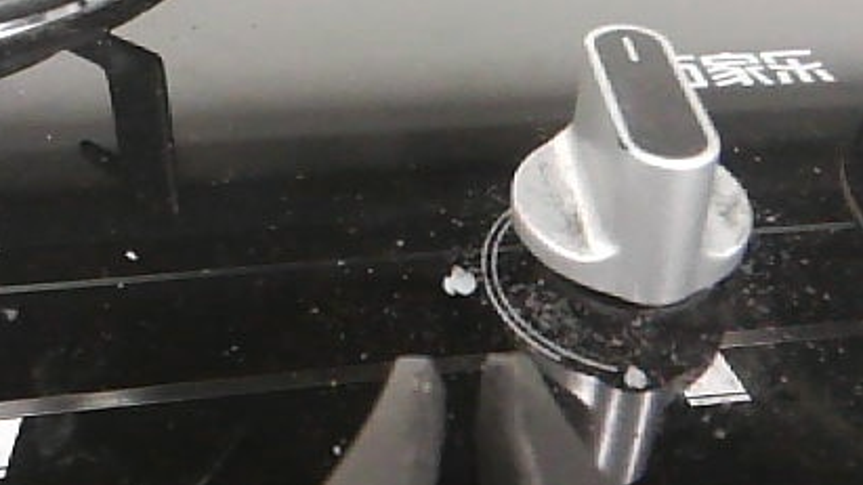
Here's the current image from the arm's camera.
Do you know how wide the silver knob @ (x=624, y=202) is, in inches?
1.5 in
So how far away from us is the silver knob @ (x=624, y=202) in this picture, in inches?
6.7 in
